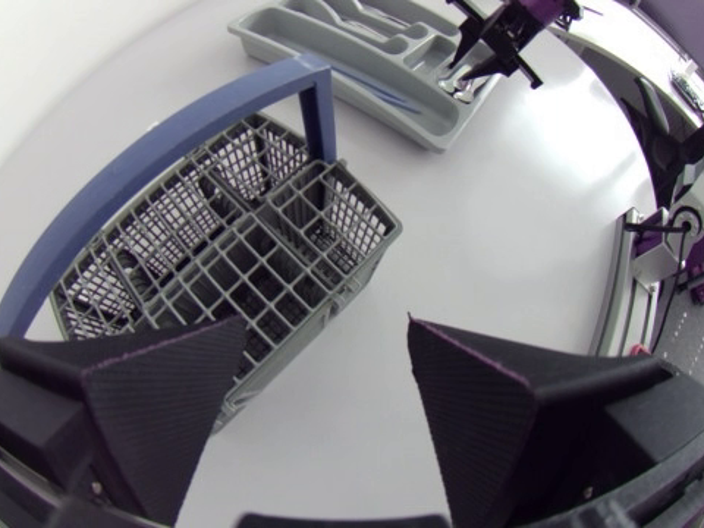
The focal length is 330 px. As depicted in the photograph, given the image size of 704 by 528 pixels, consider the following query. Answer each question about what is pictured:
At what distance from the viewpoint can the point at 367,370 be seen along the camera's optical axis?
29.1 cm

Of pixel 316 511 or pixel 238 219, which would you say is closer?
pixel 238 219

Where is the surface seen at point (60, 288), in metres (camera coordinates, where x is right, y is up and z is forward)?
(-0.204, -0.022, 0.167)

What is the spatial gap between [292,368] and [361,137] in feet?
0.886

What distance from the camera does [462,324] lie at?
313 millimetres

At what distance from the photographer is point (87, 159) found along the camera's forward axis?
0.333 m

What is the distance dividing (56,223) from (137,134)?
357 mm

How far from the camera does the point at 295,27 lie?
0.400 meters

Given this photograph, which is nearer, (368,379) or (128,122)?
(368,379)

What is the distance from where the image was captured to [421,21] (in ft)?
1.494

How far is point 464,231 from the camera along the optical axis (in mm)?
348

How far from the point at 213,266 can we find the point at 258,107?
101mm

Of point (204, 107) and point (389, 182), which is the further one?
point (389, 182)

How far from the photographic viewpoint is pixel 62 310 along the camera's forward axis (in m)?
0.161

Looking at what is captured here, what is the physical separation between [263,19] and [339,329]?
0.456 m

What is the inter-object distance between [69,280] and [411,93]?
0.427 m

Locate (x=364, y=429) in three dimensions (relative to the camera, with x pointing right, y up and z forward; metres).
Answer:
(0.012, -0.148, 0.273)

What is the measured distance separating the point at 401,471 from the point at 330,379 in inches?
4.40

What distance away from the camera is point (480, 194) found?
14.44 inches

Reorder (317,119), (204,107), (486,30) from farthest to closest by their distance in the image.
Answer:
(486,30) > (317,119) > (204,107)

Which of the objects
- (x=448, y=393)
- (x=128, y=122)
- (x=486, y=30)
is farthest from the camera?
(x=128, y=122)

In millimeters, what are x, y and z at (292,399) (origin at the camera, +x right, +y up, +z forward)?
(-52, -121, 275)

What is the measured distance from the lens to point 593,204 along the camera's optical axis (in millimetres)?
387
